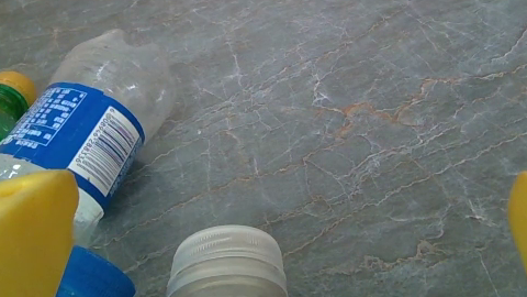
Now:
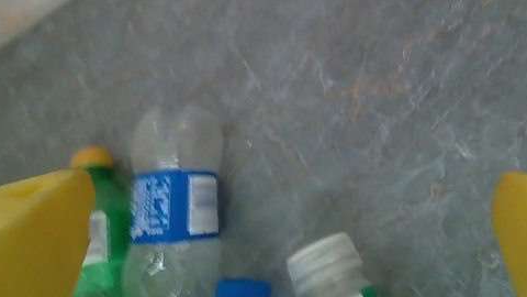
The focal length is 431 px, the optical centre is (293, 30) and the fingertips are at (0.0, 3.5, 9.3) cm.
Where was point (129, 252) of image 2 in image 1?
out of view
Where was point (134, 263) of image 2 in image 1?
out of view
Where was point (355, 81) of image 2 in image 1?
[354, 102]
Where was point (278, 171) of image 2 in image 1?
[219, 169]
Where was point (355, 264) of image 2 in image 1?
[271, 280]
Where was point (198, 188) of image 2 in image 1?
[111, 125]
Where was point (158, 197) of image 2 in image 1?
[58, 108]
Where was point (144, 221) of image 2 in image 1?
[22, 129]
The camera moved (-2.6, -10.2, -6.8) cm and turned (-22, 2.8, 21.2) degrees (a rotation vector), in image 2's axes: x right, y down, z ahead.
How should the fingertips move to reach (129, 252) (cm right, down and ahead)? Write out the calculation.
Match in image 1: out of view, so can't triangulate
Estimated depth ≈ 26.0 cm
Right of the camera ≈ -10.0 cm
Down from the camera ≈ 13.5 cm
From the fingertips = (right, down, depth) − fingertips = (-10.0, 13.5, 26.0) − (0.0, 3.5, 9.3) = (-10.0, 10.0, 16.7) cm
Between the fingers? no
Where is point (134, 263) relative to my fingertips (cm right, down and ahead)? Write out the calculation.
Match in image 1: out of view, so can't triangulate
Estimated depth ≈ 25.4 cm
Right of the camera ≈ -9.5 cm
Down from the camera ≈ 13.9 cm
From the fingertips = (right, down, depth) − fingertips = (-9.5, 13.9, 25.4) − (0.0, 3.5, 9.3) = (-9.5, 10.4, 16.1) cm
Between the fingers? no
